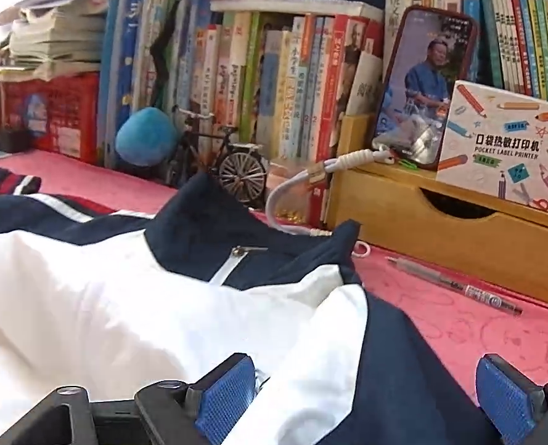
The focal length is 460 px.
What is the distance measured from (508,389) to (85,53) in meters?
0.663

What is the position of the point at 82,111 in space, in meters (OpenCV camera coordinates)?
(-0.279, -0.158, 0.613)

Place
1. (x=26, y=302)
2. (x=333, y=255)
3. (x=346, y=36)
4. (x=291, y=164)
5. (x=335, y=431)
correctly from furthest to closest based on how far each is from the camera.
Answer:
(x=291, y=164), (x=346, y=36), (x=333, y=255), (x=26, y=302), (x=335, y=431)

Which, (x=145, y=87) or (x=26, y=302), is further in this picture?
(x=145, y=87)

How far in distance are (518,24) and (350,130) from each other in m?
0.203

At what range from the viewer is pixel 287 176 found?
18.94 inches

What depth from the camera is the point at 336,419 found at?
0.184m

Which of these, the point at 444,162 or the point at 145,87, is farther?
the point at 145,87

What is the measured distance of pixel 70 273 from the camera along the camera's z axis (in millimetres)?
235

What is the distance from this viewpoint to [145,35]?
1.809 feet

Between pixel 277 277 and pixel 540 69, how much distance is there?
32.1 centimetres

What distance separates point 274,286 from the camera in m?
0.346

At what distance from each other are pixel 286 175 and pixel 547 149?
25.9 cm

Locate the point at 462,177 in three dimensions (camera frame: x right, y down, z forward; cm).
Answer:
(16.5, -4.2, 38.3)

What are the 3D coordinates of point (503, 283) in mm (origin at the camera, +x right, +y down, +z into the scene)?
(208, 55, 382)

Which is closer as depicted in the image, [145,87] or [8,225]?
[8,225]

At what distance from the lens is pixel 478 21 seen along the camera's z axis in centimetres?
39.9

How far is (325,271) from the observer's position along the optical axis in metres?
0.339

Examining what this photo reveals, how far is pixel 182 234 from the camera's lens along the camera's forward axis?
0.401 m

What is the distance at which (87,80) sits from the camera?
1.927 ft

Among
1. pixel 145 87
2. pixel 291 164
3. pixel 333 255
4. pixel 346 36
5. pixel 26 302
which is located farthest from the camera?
pixel 145 87

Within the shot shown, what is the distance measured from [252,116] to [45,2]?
40.4 centimetres

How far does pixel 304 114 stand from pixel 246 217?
0.469 feet
